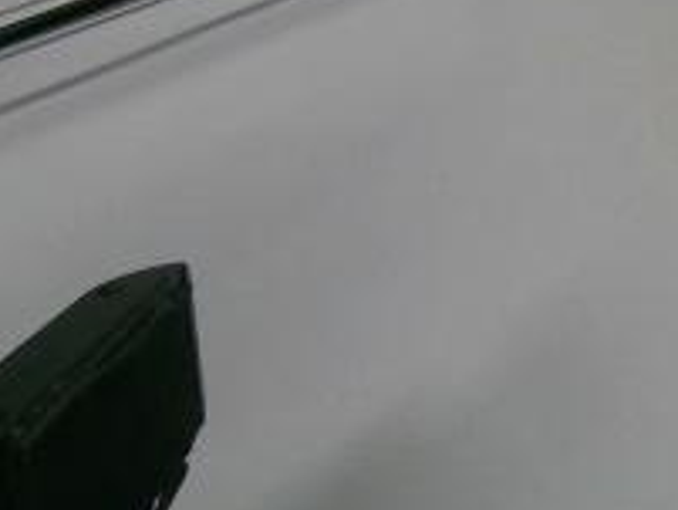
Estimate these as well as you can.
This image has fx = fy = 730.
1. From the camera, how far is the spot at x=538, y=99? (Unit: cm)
Roughly 20.2 cm from the viewpoint.
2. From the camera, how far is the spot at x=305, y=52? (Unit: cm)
Roughly 21.5 cm from the viewpoint.
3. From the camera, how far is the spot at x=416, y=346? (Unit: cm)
Roughly 15.7 cm from the viewpoint.
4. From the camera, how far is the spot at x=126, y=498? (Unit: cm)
Roughly 8.0 cm from the viewpoint.
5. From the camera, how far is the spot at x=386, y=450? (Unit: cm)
Roughly 14.3 cm from the viewpoint.
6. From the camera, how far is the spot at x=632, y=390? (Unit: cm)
Roughly 14.8 cm from the viewpoint.
